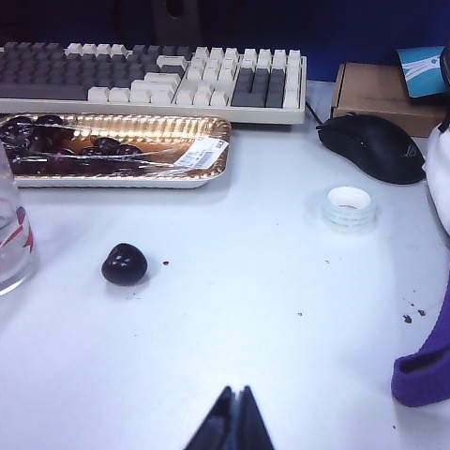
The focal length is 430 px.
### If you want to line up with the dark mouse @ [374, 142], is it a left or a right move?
Right

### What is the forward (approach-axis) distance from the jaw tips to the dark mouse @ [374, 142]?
334 mm

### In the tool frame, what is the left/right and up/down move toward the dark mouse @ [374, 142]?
Right by 97 mm; down by 68 mm

